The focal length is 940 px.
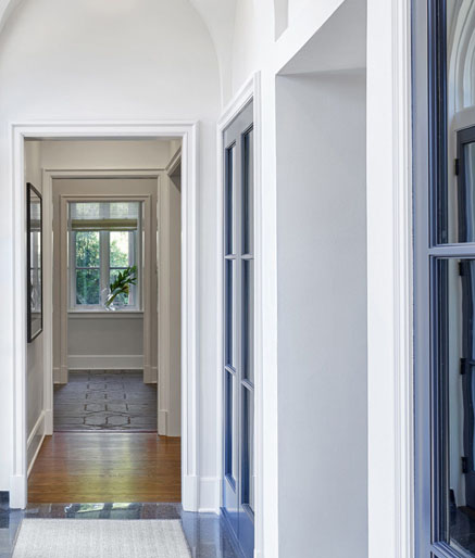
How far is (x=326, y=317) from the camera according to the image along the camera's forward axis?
3617 millimetres

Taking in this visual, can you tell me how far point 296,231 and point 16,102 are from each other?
2213mm

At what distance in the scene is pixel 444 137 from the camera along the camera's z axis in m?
1.94

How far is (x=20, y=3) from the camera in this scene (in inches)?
197

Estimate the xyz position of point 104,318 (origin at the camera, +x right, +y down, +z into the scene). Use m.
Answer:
(-1.62, 0.48, 11.49)

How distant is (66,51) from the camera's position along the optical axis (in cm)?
508

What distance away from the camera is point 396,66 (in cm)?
213

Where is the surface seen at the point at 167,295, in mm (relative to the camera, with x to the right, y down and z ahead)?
(-567, 130, 7634)

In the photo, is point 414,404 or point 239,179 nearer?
point 414,404

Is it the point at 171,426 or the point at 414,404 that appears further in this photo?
the point at 171,426

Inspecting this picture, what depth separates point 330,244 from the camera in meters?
3.61

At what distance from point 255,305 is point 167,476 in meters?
2.33

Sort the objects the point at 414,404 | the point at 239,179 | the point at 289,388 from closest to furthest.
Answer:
1. the point at 414,404
2. the point at 289,388
3. the point at 239,179

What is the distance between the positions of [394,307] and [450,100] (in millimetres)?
506

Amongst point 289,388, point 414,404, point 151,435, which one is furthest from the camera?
point 151,435

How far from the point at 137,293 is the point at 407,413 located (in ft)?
31.3

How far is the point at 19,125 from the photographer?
5.08 metres

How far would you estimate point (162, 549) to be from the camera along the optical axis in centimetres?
454

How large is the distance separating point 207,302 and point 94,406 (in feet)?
12.7

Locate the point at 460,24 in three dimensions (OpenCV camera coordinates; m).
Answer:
(0.43, -0.49, 1.85)

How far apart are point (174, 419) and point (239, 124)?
354 centimetres

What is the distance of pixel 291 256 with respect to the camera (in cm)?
358

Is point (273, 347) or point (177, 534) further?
point (177, 534)
